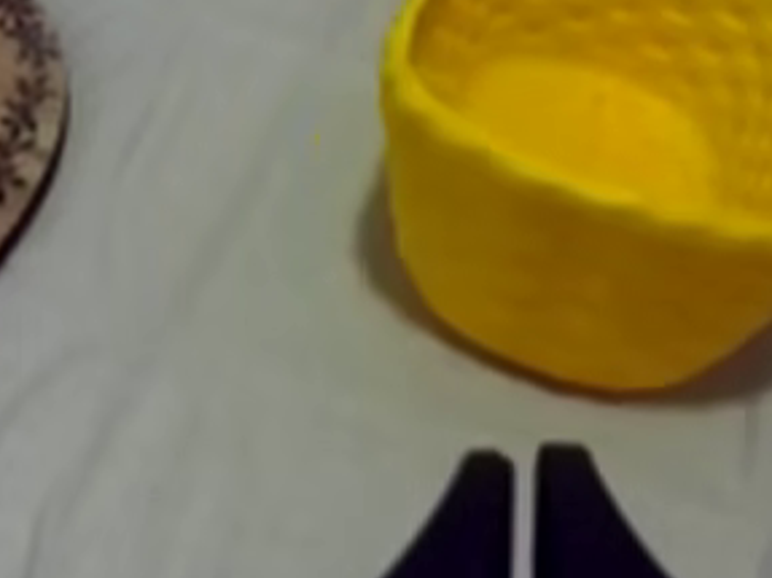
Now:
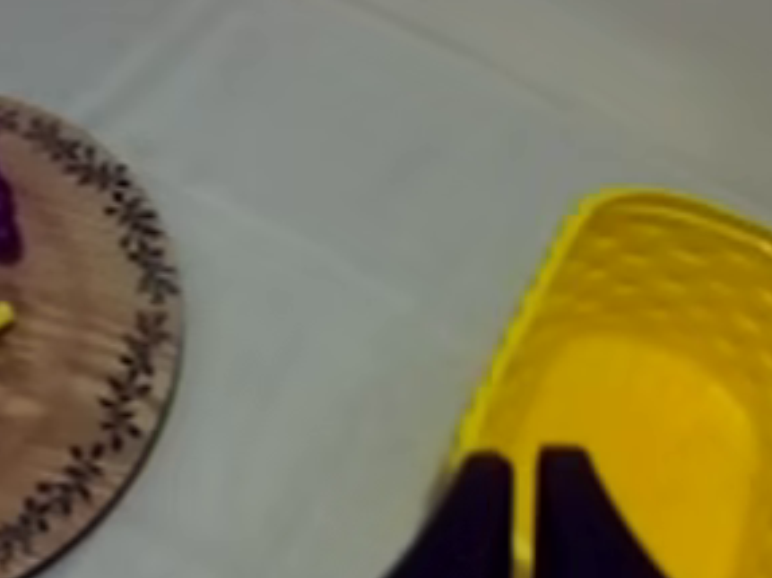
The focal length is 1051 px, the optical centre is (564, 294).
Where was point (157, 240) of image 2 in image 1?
[35, 16]
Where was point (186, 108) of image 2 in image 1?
out of view
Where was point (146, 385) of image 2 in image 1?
[30, 140]
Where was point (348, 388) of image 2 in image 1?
[253, 127]
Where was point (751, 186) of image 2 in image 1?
out of view
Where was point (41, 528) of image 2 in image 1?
out of view
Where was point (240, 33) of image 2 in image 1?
out of view
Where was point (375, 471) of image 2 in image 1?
[293, 200]
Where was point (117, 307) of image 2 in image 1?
out of view
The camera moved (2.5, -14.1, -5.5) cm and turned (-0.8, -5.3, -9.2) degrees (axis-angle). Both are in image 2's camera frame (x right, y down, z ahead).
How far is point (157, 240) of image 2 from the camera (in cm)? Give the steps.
In image 1: (35, 16)
Lens distortion: too large to triangulate
Depth ≈ 50.0 cm
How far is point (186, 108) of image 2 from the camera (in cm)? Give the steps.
In image 1: out of view, so can't triangulate
Depth ≈ 57.0 cm
